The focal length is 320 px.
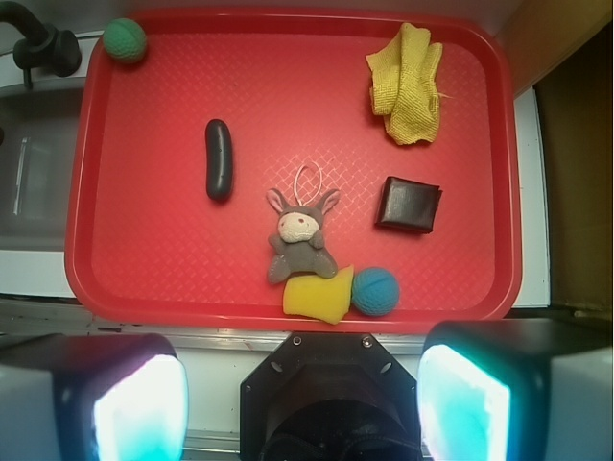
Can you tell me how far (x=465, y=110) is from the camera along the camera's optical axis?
304mm

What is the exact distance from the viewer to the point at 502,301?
27.8 cm

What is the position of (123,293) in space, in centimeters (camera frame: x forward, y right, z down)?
(29.6, -16.1, 5.6)

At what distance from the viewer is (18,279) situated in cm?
30.6

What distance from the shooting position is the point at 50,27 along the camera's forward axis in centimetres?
28.6

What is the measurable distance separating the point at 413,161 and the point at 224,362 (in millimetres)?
259

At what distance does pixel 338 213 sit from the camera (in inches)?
11.75

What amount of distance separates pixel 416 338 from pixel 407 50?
0.260m

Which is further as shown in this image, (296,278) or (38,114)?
(38,114)

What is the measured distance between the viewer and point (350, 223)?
298mm

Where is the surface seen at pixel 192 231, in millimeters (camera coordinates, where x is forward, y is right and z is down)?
(300, -94, -3)

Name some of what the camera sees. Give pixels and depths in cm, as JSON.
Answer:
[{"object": "grey plush mouse", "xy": [300, 241], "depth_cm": 26.5}, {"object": "pickle", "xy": [219, 158], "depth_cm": 28.3}, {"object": "yellow cloth", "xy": [408, 84], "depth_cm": 26.8}, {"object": "tray", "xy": [287, 86], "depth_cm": 30.9}, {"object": "blue ball", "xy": [375, 292], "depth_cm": 26.3}, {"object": "yellow sponge", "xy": [318, 294], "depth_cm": 26.9}]

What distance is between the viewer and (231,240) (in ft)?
0.980

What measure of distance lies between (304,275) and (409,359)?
0.125 m

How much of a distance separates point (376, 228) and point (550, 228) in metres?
0.175

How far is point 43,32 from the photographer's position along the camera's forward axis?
0.911 ft
